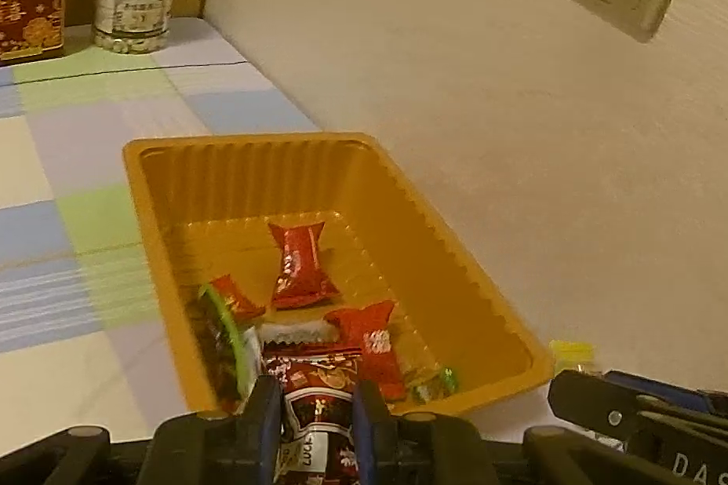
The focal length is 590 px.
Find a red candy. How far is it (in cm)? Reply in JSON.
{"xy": [302, 284], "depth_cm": 41.9}
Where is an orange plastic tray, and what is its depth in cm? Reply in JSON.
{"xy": [206, 195], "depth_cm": 46.3}
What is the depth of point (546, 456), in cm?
8.6
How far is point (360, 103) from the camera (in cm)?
57.7
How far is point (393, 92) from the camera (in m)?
0.538
